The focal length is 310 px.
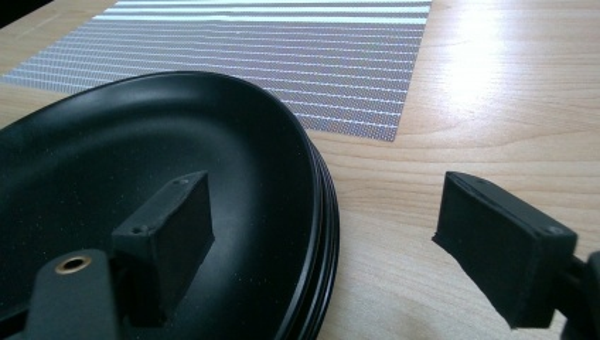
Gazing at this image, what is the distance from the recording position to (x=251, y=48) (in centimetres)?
30.0

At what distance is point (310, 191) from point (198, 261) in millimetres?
58

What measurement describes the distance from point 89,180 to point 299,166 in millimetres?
137

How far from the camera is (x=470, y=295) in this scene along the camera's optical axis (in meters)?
0.130

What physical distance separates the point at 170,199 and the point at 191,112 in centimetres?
13.2

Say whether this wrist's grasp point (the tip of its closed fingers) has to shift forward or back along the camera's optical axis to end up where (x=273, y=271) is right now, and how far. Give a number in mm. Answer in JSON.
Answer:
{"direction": "forward", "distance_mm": 18}

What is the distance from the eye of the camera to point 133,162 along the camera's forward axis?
0.627 ft

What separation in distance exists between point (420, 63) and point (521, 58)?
6.9cm

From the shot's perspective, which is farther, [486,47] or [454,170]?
[486,47]

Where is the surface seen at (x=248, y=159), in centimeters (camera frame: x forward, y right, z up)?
(16.9, -2.8, 0.6)

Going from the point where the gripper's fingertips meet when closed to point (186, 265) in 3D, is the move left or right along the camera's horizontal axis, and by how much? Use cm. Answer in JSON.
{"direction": "left", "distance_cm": 3.7}

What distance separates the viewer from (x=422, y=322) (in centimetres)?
12.7

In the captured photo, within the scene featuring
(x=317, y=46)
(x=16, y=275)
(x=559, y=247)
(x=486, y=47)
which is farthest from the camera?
(x=317, y=46)

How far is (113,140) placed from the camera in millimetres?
199

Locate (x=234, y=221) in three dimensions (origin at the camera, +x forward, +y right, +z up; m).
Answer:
(0.155, -0.033, -0.026)

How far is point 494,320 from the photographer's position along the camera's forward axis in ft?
0.402

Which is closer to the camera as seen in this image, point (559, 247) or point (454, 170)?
point (559, 247)

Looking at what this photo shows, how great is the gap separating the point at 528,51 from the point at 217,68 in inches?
9.97

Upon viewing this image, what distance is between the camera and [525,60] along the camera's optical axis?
0.220m

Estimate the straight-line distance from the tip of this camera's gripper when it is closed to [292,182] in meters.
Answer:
0.034

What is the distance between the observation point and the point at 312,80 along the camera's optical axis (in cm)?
24.9

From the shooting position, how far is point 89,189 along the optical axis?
18.5cm

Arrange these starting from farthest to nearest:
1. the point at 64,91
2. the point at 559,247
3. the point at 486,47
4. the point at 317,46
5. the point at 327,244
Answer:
the point at 64,91 > the point at 317,46 > the point at 486,47 > the point at 327,244 > the point at 559,247

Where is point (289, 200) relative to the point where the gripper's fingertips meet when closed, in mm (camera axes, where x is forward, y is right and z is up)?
(30, -13, -8)

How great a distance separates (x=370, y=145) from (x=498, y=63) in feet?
0.403

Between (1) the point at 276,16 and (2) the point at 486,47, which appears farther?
(1) the point at 276,16

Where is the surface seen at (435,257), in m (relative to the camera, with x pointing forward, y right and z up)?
(0.143, 0.063, -0.041)
